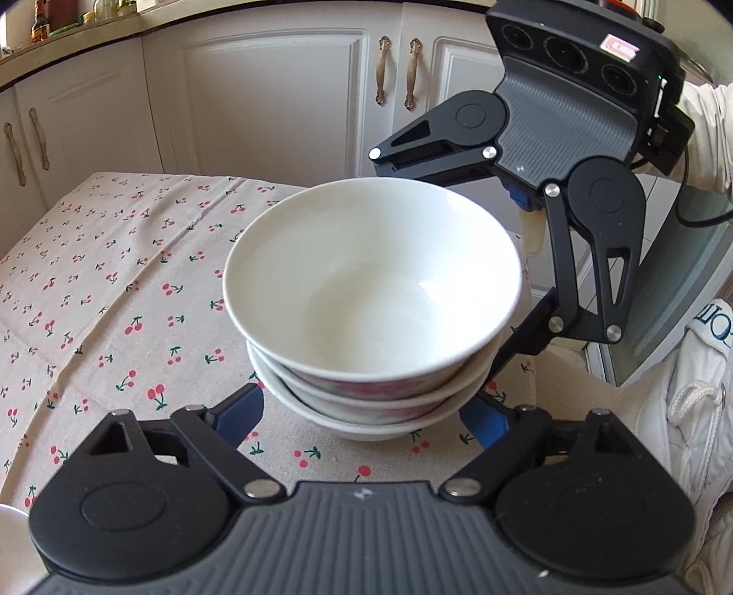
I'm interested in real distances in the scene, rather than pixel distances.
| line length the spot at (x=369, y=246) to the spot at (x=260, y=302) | 2.4 in |
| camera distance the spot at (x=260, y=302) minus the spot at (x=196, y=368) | -2.2 in |
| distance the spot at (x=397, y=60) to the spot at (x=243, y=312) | 23.9 in |
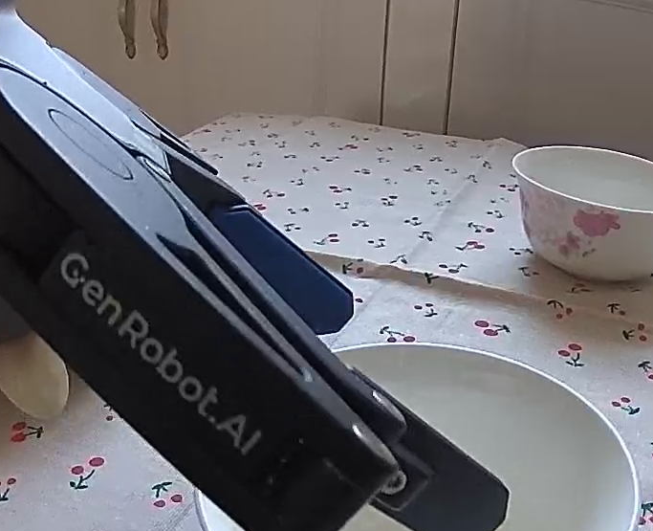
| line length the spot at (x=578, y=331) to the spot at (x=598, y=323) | 0.5 in |
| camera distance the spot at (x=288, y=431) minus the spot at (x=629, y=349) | -8.9 in |
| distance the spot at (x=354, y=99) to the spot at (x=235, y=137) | 12.7 in |
